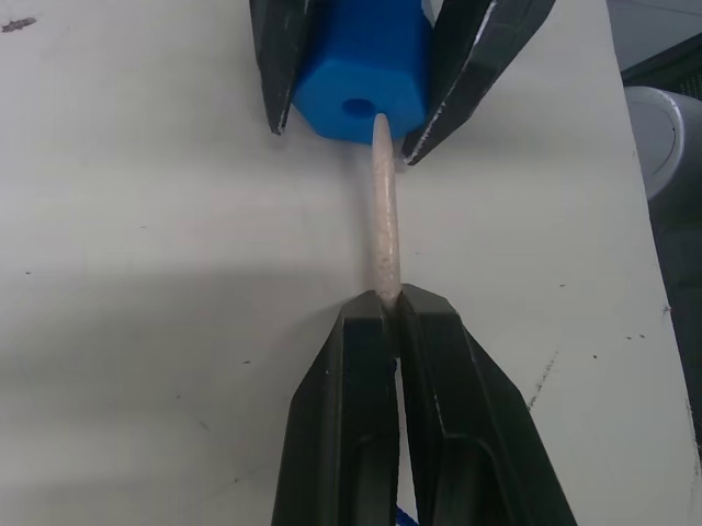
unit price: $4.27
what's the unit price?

the unit price is $4.27.

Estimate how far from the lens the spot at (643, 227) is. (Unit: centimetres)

12.3

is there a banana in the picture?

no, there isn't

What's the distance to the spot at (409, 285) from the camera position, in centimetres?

10.0

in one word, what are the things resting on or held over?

table

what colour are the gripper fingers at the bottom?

black or very dark

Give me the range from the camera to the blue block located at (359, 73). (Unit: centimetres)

8.4

